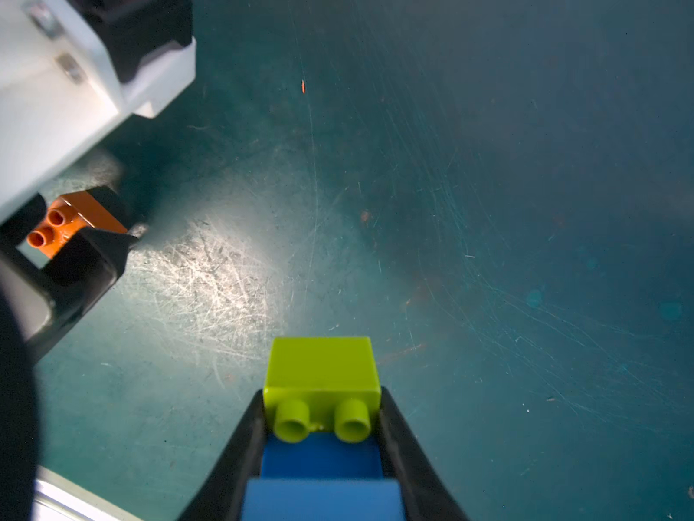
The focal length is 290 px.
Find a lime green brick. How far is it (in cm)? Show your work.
Location: (322, 391)
Endpoints: (263, 389), (380, 389)
Apparent size = 380 - 263 = 117 px
Real size ≈ 3.2 cm
Depth = focal length * real size / apparent size = 290 * 3.2 / 117 = 7.9 cm
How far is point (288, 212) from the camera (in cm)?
18.4
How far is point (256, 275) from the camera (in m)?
0.193
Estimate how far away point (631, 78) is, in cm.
18.2
